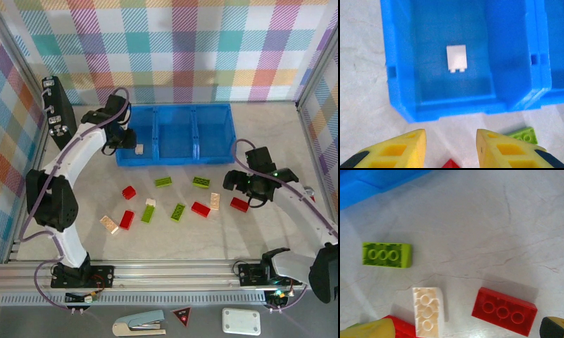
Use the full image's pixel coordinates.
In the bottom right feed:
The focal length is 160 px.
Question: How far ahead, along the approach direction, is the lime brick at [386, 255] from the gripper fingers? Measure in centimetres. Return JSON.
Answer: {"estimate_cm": 12.2}

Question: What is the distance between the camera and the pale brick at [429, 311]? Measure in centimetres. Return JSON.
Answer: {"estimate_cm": 19.5}

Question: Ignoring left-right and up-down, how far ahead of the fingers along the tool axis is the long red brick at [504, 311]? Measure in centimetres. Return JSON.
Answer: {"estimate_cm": 6.7}

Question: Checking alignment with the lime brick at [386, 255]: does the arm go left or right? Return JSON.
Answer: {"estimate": "left"}

